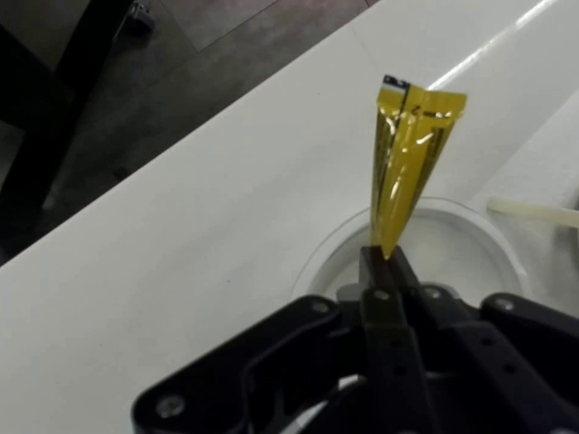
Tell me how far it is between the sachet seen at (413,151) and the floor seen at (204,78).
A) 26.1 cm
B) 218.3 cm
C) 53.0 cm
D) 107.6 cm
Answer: D
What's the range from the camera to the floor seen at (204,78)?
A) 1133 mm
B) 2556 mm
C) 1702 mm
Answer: A
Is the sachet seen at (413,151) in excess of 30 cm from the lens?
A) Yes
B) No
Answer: B
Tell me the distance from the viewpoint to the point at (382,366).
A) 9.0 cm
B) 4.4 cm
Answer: A
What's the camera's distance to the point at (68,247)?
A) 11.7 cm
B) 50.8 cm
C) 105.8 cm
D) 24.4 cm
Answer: D
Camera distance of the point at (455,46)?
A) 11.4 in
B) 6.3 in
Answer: A
